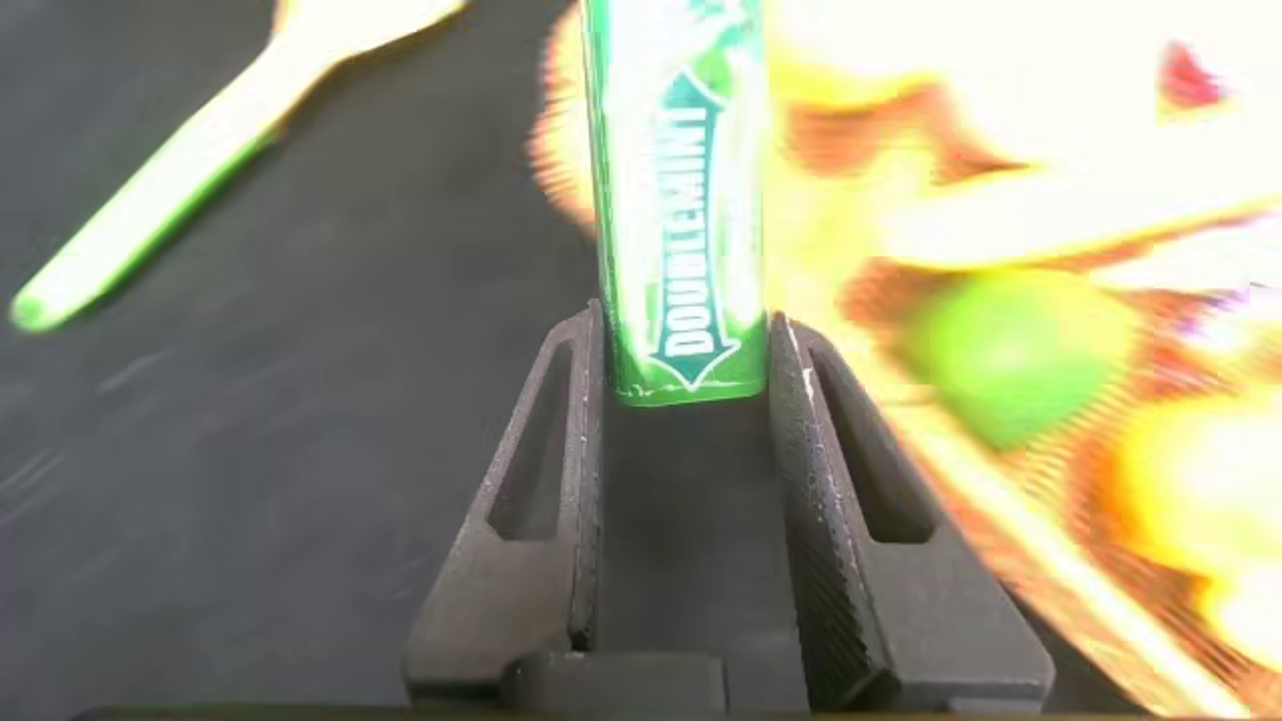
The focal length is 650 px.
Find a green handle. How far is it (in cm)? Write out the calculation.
Position in the image: (215, 141)
Opposite edges: (144, 165), (188, 211)
Span in the image = √((188 - 144)² + (211 - 165)²) = 64 px
Real span ≈ 1.9 cm
Distance from the camera = focal length × real span / span in the image = 650 × 1.9 / 64 = 19.3 cm
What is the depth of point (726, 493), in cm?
25.1
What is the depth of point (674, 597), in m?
0.247
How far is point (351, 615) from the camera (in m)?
0.225
